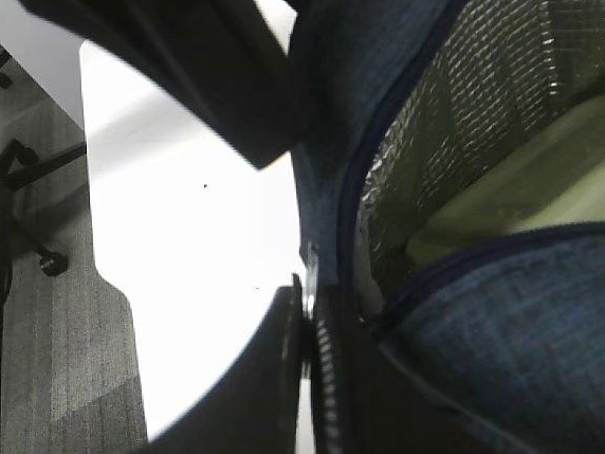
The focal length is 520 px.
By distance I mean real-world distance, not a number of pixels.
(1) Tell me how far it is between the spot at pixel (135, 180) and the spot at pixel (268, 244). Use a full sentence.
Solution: Measured in 3D, the distance from the spot at pixel (135, 180) to the spot at pixel (268, 244) is 16.7 cm.
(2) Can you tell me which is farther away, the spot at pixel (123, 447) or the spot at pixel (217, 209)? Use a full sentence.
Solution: From the camera's viewpoint, the farther of the spot at pixel (123, 447) and the spot at pixel (217, 209) is the spot at pixel (123, 447).
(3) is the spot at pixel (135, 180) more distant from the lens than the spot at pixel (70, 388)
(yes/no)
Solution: No
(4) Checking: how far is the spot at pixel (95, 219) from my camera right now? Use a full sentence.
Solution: The spot at pixel (95, 219) is at a depth of 44.5 cm.
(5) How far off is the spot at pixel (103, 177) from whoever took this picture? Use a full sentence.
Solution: The camera sees the spot at pixel (103, 177) at a depth of 47.8 cm.
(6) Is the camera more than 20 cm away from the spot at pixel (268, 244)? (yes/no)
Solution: Yes
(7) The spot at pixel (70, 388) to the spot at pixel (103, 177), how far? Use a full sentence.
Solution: The actual distance between the spot at pixel (70, 388) and the spot at pixel (103, 177) is close to 113.7 cm.
